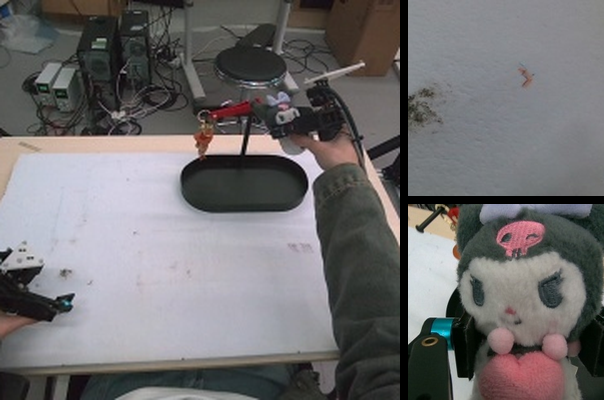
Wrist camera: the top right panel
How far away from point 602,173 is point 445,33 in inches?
3.92

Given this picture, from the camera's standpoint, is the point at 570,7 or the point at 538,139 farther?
the point at 570,7

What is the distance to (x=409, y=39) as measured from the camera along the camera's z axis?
14.0cm

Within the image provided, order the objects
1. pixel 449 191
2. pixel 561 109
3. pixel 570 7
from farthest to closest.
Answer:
pixel 570 7, pixel 561 109, pixel 449 191

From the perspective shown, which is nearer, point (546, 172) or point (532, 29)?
point (546, 172)

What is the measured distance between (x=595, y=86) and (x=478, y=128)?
63mm

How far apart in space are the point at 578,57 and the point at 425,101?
0.268 feet

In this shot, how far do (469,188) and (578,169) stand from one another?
0.048 m

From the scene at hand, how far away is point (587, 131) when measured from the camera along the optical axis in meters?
0.138

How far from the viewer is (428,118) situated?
12.3 centimetres

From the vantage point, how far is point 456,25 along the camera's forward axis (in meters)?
0.149

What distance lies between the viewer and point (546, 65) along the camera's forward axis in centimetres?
14.9

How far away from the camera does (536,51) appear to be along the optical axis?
0.151m

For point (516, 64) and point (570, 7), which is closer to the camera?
point (516, 64)

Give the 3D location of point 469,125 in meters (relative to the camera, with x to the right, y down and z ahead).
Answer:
(-0.017, 0.012, 0.126)

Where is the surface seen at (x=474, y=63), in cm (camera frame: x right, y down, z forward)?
(-1.6, -1.7, 14.1)

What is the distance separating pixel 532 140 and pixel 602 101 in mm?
41

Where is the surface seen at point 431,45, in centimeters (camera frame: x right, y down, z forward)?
(-3.8, -2.7, 14.0)

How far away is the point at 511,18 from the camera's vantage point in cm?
15.8

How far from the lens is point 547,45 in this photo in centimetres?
15.4

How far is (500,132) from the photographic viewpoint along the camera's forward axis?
0.419 feet

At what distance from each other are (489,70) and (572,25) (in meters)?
0.056

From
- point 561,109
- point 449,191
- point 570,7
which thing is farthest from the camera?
point 570,7
